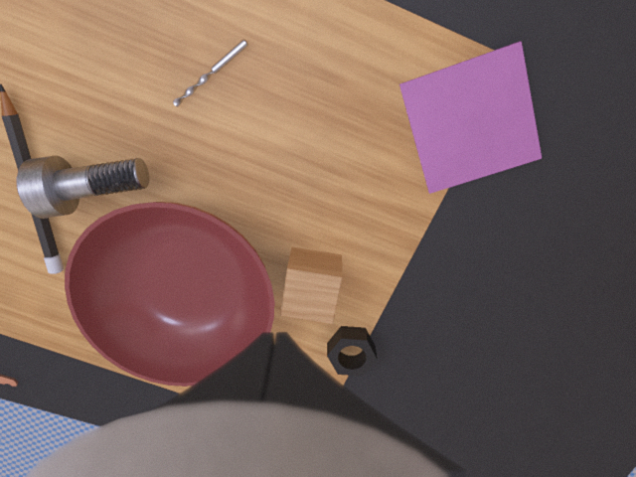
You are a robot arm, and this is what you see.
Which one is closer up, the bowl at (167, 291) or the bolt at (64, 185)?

The bolt is nearer the lens.

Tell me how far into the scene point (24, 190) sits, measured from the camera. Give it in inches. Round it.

The depth is 11 inches.

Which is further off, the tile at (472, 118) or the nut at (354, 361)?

The nut sits farther back.

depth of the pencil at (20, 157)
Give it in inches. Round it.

The depth is 12 inches.

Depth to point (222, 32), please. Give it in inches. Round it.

That's 11 inches.

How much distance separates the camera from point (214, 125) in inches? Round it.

Close to 12 inches.

